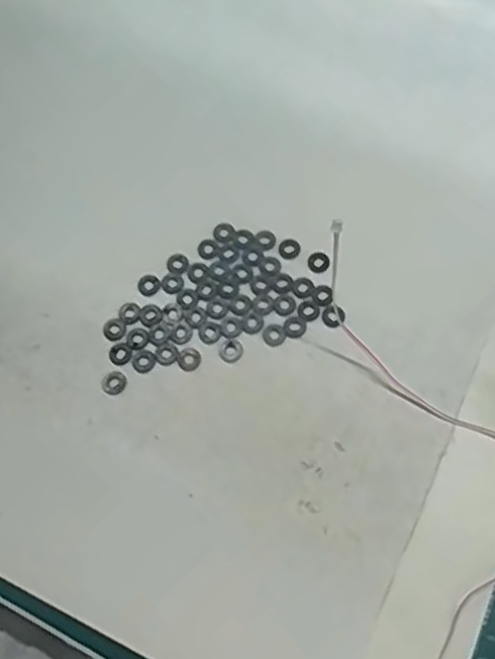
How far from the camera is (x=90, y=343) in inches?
12.72

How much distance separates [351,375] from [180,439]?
0.265ft

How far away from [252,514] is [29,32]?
0.286m

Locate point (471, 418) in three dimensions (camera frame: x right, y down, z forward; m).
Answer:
(0.099, 0.039, 0.300)

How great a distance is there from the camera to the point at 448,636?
0.274 metres

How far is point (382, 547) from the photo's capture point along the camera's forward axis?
11.25 inches

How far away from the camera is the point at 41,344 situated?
0.325 m

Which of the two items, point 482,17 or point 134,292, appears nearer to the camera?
point 134,292

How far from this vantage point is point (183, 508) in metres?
0.295

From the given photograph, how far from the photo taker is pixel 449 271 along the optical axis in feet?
1.067

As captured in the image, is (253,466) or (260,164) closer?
(253,466)

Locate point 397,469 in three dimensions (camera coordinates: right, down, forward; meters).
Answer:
(0.065, 0.059, 0.296)

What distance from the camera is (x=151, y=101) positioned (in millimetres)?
359

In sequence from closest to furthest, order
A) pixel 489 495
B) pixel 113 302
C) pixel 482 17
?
1. pixel 489 495
2. pixel 113 302
3. pixel 482 17

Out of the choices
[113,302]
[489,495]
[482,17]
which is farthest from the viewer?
[482,17]

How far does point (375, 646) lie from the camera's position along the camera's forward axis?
0.906 ft

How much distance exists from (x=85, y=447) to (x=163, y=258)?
94 millimetres

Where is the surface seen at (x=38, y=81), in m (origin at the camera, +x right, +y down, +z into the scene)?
(-0.114, -0.136, 0.368)

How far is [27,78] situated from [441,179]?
0.232m

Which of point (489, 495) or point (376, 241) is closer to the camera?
point (489, 495)

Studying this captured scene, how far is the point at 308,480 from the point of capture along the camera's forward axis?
297 mm

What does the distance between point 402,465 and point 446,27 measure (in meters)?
0.244

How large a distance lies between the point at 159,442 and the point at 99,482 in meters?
0.030
